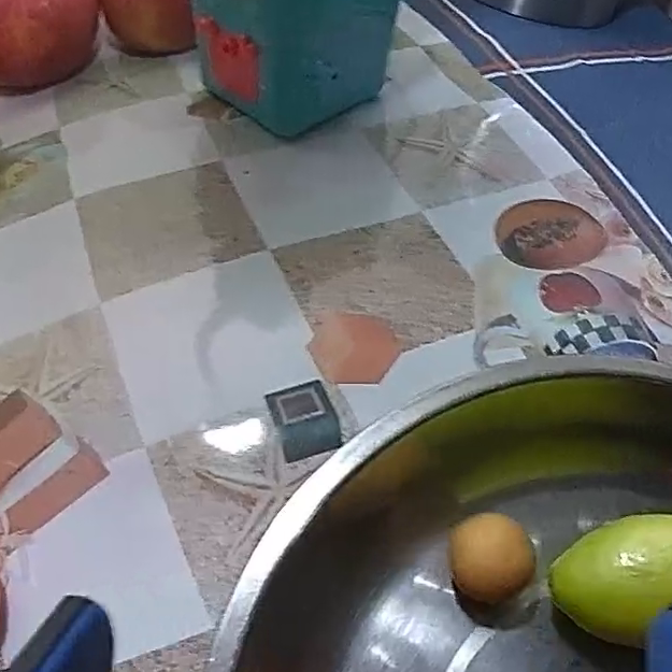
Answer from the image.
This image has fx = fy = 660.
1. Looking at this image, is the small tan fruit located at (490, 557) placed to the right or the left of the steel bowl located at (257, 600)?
right
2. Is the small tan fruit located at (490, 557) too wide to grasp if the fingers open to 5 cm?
nope
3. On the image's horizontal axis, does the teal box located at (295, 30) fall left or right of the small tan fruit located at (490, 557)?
left
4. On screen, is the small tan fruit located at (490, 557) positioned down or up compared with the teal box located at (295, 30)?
down
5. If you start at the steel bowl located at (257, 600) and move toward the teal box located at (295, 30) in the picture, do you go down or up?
up
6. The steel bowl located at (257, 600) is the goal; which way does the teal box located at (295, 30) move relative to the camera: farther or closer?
closer
